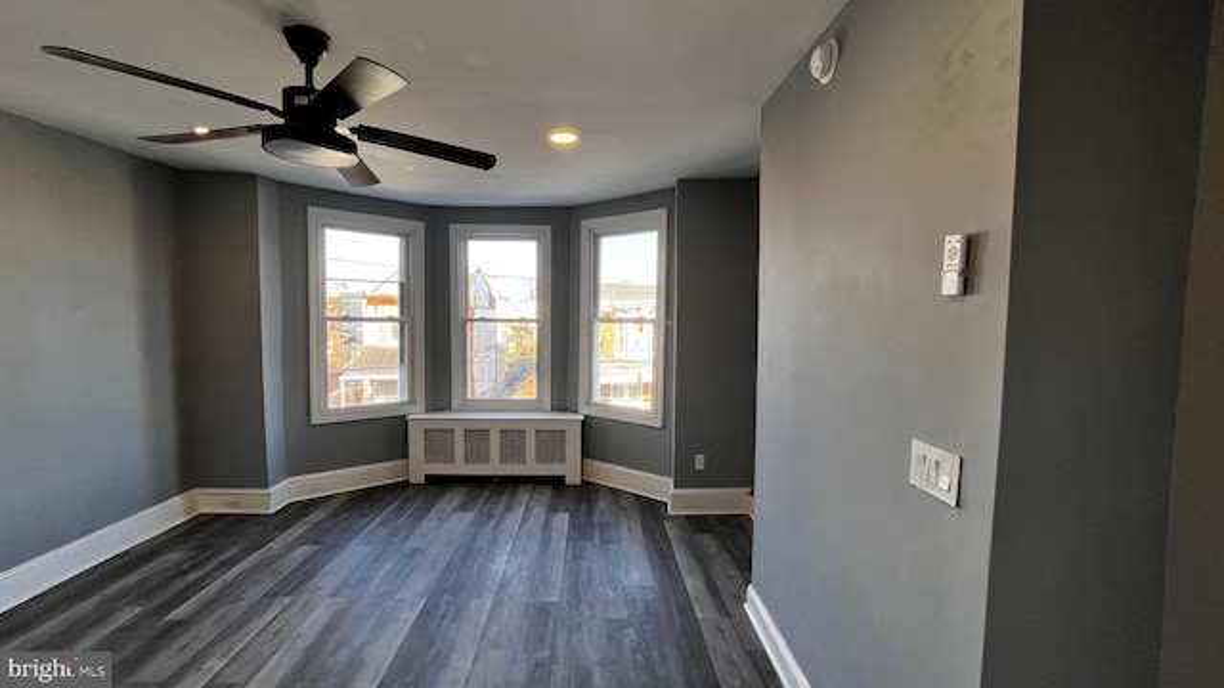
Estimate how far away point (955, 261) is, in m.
1.090
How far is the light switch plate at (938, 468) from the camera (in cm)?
117.6
